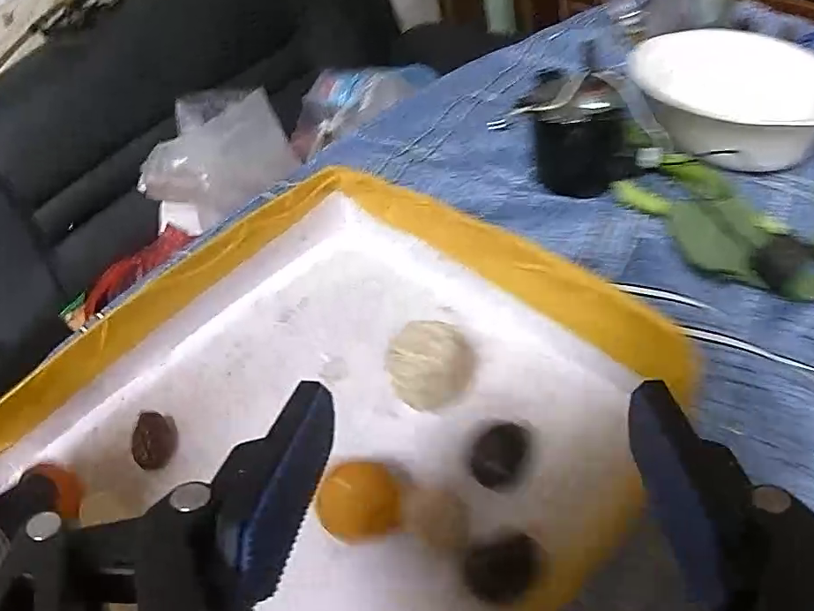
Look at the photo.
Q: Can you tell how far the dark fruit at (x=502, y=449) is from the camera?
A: ~17.6 cm
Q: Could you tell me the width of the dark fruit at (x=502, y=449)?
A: ~1.8 cm
